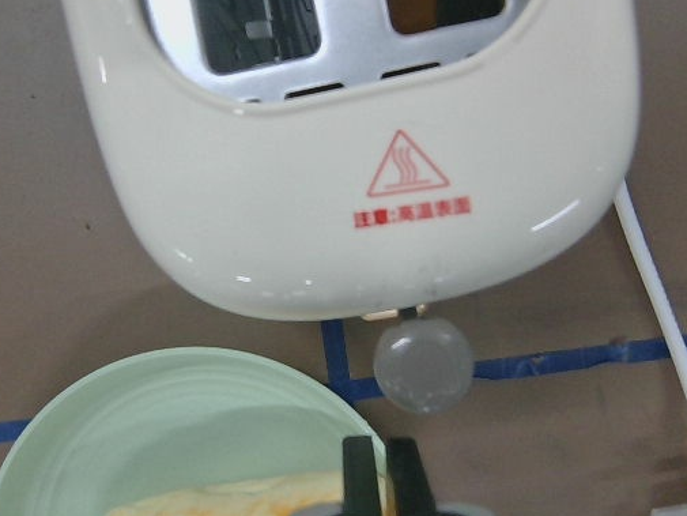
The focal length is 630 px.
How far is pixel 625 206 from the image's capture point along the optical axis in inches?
11.34

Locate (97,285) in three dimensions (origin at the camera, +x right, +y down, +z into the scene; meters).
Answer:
(-0.118, 0.013, 0.300)

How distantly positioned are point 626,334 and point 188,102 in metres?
0.239

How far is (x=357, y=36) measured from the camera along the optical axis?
0.139 m

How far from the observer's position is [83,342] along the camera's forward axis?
302 mm

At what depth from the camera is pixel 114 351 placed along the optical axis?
0.301 meters

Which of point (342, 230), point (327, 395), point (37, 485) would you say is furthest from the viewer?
point (37, 485)

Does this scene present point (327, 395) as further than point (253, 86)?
Yes

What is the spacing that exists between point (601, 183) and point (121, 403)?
0.774ft

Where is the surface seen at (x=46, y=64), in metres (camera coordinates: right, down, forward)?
(-0.141, -0.092, 0.297)

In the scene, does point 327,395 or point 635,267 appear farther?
point 635,267

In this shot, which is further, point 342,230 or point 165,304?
point 165,304

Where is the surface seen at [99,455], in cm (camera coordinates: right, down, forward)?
(-11.5, 9.3, 29.8)

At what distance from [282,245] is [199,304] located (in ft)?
0.571

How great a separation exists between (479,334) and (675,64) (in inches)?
5.98

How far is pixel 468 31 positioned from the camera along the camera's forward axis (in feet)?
0.454

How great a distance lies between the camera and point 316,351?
11.77 inches

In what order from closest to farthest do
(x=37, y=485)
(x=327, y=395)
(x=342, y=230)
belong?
(x=342, y=230)
(x=327, y=395)
(x=37, y=485)

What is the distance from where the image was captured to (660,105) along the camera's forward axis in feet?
0.954

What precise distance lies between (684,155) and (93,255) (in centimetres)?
27.9

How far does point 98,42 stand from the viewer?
0.451ft

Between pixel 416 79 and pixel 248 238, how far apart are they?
5.0 cm

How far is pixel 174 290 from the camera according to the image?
30.0 centimetres
